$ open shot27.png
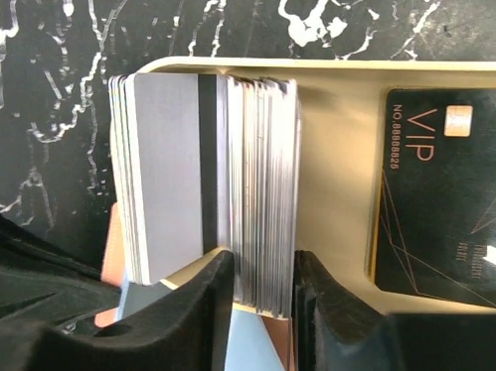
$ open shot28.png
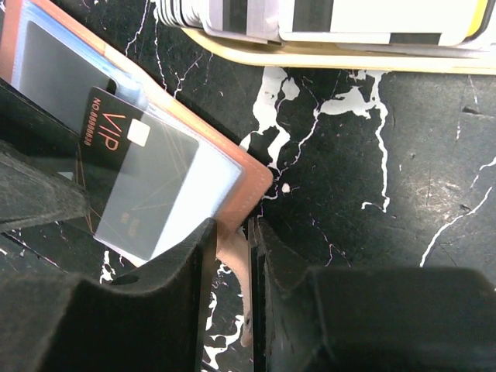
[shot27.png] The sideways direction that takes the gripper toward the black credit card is right.
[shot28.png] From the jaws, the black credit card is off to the left as seen in the photo.
